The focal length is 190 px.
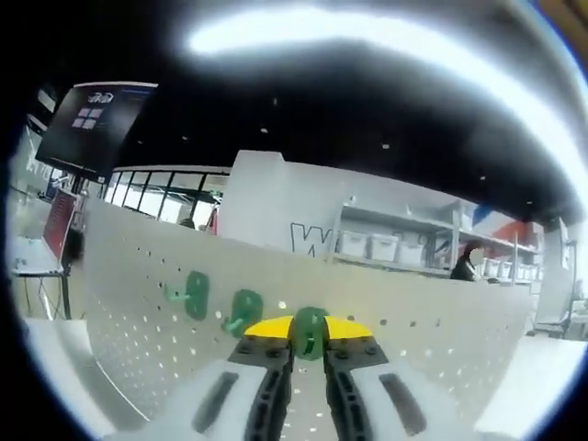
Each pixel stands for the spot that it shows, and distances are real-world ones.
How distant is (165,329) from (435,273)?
8.537 feet

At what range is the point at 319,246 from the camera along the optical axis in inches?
102.55

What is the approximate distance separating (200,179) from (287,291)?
4.342 m

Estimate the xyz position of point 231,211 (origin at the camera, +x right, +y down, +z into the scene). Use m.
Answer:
(-1.081, -0.200, 2.668)

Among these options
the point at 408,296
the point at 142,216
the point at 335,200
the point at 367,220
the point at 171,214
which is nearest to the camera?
the point at 408,296

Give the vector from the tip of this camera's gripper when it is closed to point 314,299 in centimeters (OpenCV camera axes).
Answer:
(-0.5, -0.2, 0.5)

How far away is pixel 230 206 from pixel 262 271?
2779 mm

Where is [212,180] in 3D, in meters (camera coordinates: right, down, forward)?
(-1.936, -0.937, 3.643)

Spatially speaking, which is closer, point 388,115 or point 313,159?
point 388,115

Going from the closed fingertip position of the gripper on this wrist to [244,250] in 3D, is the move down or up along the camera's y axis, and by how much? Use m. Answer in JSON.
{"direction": "up", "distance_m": 0.036}

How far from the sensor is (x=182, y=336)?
5.32 inches

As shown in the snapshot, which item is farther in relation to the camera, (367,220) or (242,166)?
(242,166)

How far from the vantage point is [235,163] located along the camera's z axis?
2.823 m

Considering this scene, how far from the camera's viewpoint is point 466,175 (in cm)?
216.0

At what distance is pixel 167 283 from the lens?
14.7 centimetres

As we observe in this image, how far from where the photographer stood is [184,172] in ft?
12.266

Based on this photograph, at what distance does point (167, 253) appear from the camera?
15.3 centimetres

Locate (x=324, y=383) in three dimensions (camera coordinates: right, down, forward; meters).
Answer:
(0.015, 0.126, 0.117)

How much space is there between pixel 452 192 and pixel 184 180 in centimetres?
541.5

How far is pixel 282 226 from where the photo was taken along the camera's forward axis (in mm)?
2701

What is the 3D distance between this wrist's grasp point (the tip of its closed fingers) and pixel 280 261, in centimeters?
4.4

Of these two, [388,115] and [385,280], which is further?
[388,115]

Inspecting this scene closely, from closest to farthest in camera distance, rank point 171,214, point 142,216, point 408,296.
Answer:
1. point 408,296
2. point 142,216
3. point 171,214

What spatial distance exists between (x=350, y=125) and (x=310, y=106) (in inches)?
20.53

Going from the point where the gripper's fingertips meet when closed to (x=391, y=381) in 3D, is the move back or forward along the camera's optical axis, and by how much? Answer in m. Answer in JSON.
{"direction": "back", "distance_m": 0.083}

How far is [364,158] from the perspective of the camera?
255.3 cm

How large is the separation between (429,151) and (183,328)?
2804 mm
